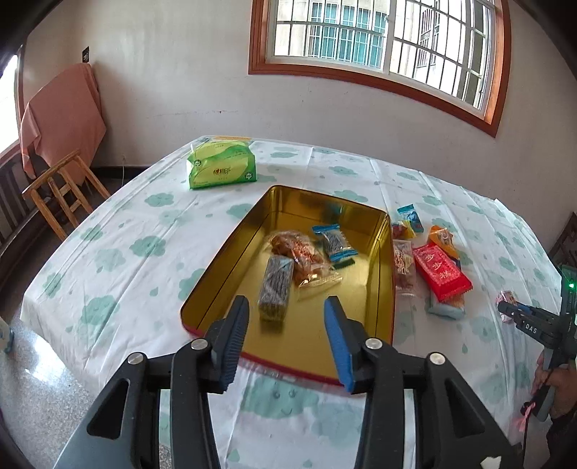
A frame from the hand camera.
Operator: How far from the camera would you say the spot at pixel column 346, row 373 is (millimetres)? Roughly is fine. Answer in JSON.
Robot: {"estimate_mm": 70}
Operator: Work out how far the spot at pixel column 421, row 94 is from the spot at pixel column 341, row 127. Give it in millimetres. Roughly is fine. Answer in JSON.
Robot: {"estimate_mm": 526}
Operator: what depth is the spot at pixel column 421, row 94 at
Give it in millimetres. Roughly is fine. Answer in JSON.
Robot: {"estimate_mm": 837}
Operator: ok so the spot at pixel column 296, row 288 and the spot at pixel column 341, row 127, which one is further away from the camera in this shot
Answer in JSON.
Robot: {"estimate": "spot at pixel column 341, row 127"}
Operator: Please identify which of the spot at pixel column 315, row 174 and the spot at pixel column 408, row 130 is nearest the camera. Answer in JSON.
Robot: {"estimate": "spot at pixel column 315, row 174"}
